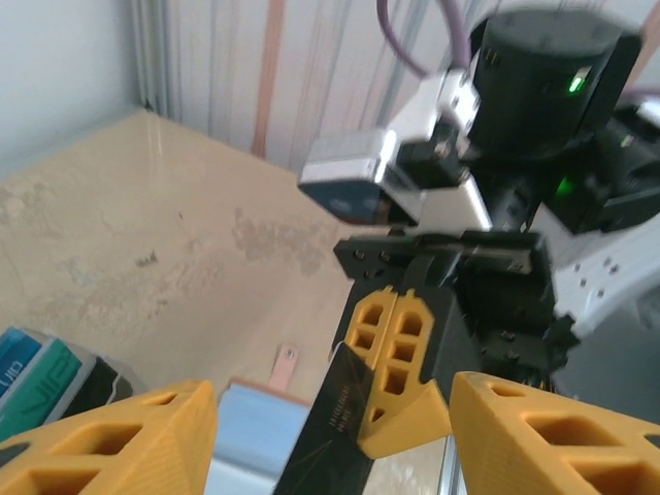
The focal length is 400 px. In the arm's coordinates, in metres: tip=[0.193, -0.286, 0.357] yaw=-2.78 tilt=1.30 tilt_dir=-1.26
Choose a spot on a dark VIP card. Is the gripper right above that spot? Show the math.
Dark VIP card: at (326, 463)
Going straight down, the gripper lands at: (293, 472)
Error right in the image: about 0.013 m
Error up in the image: about 0.007 m
Image right, in the arm's axes = (cos(yaw), sin(yaw)) = (cos(-2.78), sin(-2.78)) = (-0.935, -0.354)
Image up, in the arm's axes = (-sin(yaw), cos(yaw)) = (0.354, -0.935)
Move = error right * image right + error up * image up = 0.013 * (-0.935, -0.354) + 0.007 * (0.354, -0.935) = (-0.010, -0.011) m
Goal = tip + move = (0.193, -0.286) + (-0.010, -0.011) = (0.183, -0.297) m
Distance to move = sqrt((-0.010)^2 + (-0.011)^2) = 0.015 m
Lined up (within 0.02 m)? 0.015 < 0.02, so yes
